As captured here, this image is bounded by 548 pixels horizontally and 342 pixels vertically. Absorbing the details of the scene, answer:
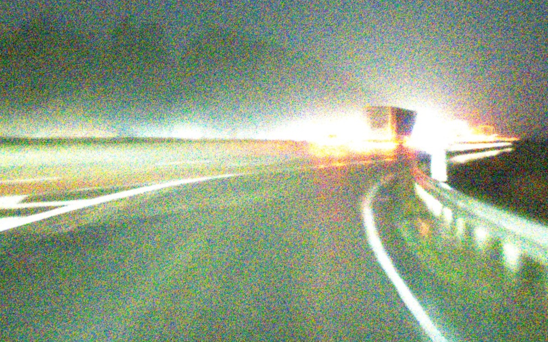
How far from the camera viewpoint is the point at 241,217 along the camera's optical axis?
13162mm

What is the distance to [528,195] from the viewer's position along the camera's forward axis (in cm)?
2066

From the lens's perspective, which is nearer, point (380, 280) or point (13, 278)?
point (13, 278)

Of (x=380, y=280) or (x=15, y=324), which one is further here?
(x=380, y=280)

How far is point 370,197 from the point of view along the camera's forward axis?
19066 millimetres

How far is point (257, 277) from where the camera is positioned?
777cm

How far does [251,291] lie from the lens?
7.17 meters

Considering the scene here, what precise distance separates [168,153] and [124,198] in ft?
101

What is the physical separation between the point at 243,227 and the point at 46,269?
4.39 meters

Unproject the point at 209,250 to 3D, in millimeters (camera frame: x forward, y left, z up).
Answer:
(9396, 800, -937)

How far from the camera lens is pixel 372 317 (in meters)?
6.48

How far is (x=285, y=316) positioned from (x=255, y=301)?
58cm

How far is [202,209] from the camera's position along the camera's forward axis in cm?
1388

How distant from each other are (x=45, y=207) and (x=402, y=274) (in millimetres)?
8183

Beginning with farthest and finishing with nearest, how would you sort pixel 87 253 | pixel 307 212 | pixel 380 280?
1. pixel 307 212
2. pixel 87 253
3. pixel 380 280

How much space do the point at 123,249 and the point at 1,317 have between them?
3.61 meters

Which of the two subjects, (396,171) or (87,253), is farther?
(396,171)

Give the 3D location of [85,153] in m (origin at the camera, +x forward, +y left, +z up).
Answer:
(38.81, 9.81, 0.87)

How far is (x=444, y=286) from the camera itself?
8044 mm

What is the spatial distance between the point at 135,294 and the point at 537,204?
47.0 ft

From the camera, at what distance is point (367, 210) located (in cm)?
1557

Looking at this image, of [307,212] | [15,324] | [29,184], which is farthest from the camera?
[29,184]

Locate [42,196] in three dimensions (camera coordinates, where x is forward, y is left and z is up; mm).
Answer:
(16011, 4947, -518)
